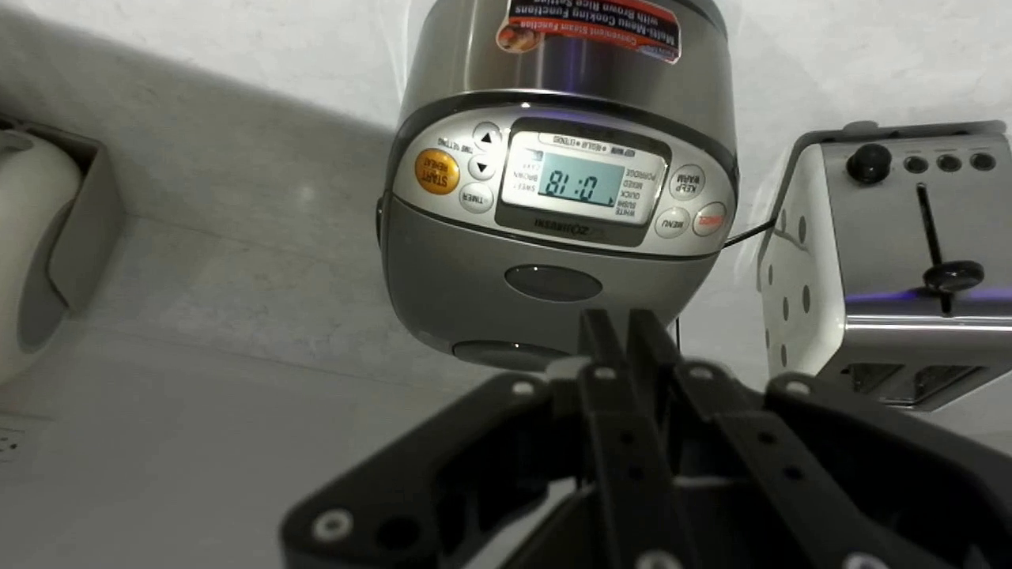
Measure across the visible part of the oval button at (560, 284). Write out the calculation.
Physical span: about 5.8 cm
Edge pixels: (507, 281), (602, 287)
Span in the image = sqrt((602 - 507)^2 + (287 - 281)^2) = 95 px
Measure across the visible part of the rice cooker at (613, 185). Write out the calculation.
Physical span: about 19.7 cm
Edge pixels: (387, 185), (737, 185)
Span in the image = 737 - 387 = 350 px
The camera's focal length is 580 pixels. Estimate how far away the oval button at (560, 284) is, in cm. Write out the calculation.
Depth = focal length * physical span / span in the image = 580 * 5.8 / 95 = 35.4 cm
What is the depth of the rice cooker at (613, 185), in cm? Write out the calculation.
Depth = focal length * physical span / span in the image = 580 * 19.7 / 350 = 32.6 cm
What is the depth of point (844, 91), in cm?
44.2
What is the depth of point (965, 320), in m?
0.402
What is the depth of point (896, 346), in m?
0.418
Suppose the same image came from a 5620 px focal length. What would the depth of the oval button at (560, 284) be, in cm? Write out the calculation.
Depth = focal length * physical span / span in the image = 5620 * 5.8 / 95 = 343.1 cm
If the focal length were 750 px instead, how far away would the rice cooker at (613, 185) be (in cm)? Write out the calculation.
Depth = focal length * physical span / span in the image = 750 * 19.7 / 350 = 42.2 cm
